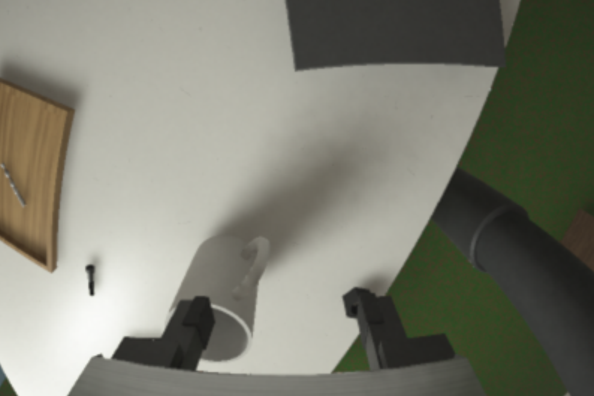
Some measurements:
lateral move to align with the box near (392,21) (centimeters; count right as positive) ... 7.5
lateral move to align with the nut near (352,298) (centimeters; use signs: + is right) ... 6.2
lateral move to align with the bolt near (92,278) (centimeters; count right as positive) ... -24.4
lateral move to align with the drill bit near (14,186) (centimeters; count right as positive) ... -33.4
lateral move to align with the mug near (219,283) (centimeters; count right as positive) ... -5.6
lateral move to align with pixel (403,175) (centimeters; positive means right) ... 10.3
